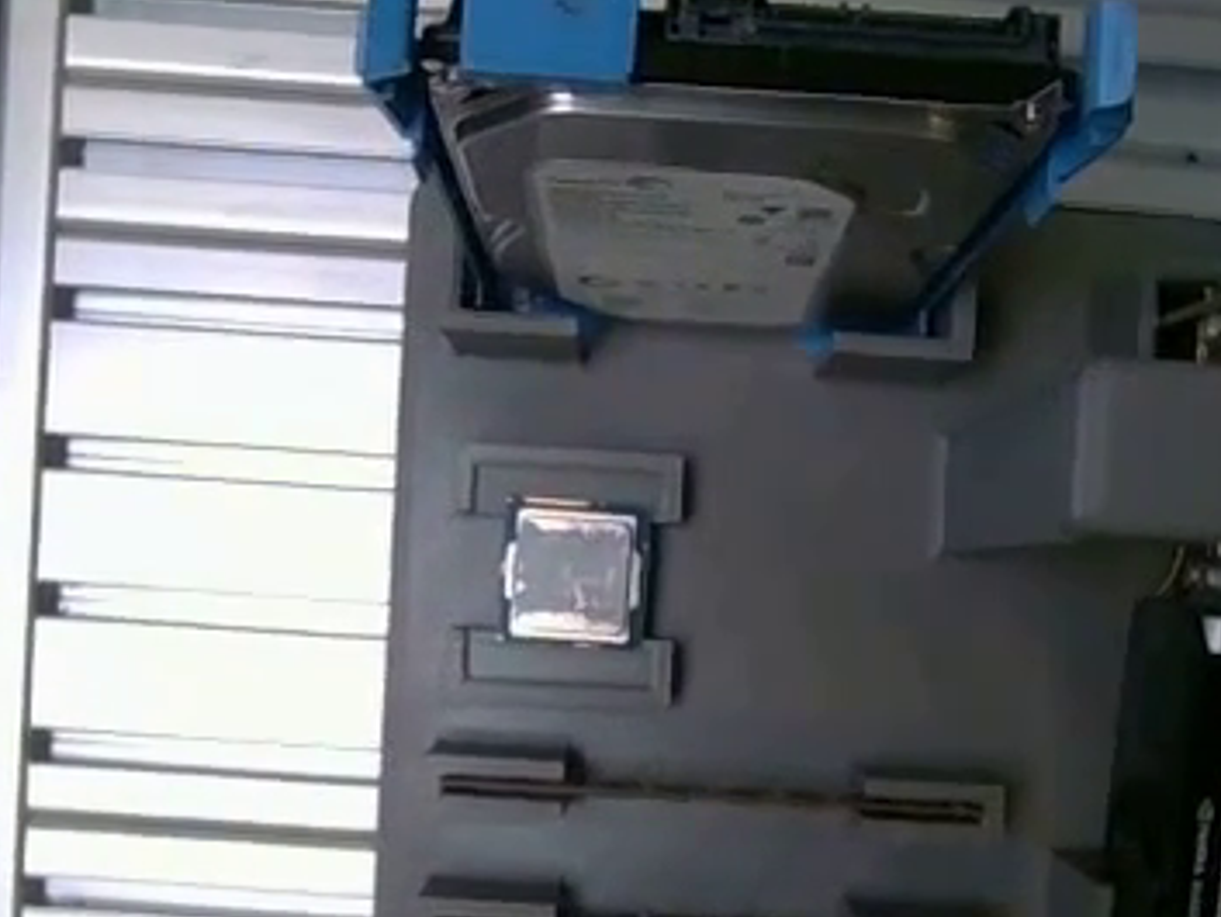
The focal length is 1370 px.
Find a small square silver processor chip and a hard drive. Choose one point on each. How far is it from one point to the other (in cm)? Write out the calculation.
Small square silver processor chip: at (575, 565), depth ≈ 34.3 cm
Hard drive: at (728, 157), depth ≈ 22.6 cm
Offset across the image ≈ 6.8 cm
Depth offset = 34.3 - 22.6 = 11.7 cm
Straight-line distance = √(offset across the image² + depth offset²) = √(6.8² + 11.7²) = 13.5 cm
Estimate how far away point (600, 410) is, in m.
0.351
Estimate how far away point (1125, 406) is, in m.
0.220
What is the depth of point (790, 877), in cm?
35.8
